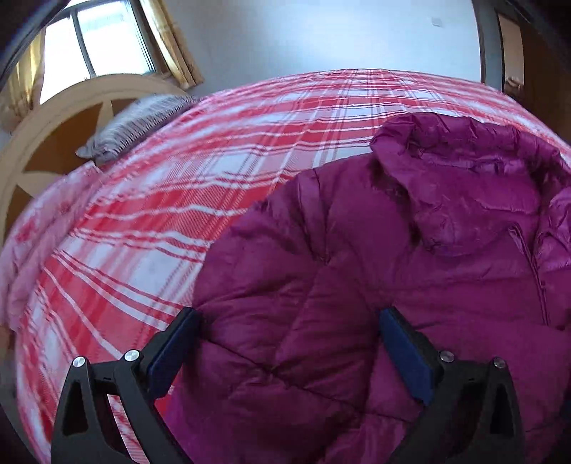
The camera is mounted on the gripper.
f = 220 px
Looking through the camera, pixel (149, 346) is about 6.7 cm away.
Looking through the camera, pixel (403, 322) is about 8.3 cm away.
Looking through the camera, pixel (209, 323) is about 10.1 cm away.
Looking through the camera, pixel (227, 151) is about 27.2 cm away.
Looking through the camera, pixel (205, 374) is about 8.0 cm away.
